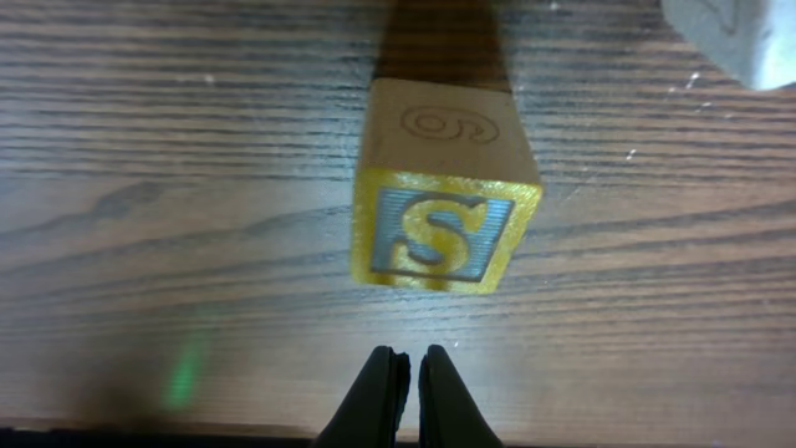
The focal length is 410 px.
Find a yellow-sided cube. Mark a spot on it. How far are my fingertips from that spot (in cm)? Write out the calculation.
Where the fingertips would meet: pixel (395, 368), depth ≈ 9.5 cm
Yellow-sided cube: pixel (445, 187), depth ≈ 6.5 cm
Ahead = object depth - fingertip depth = 6.5 - 9.5 = -3.0 cm
Right of the fingertips ≈ 0.8 cm
Down from the fingertips ≈ -4.0 cm
Total distance = √(ahead² + right² + down²) = √((-3.0)² + 0.8² + (-4.0)²) = 5.1 cm
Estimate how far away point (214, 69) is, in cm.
8.3
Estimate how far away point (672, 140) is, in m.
0.09
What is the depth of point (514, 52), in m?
0.08
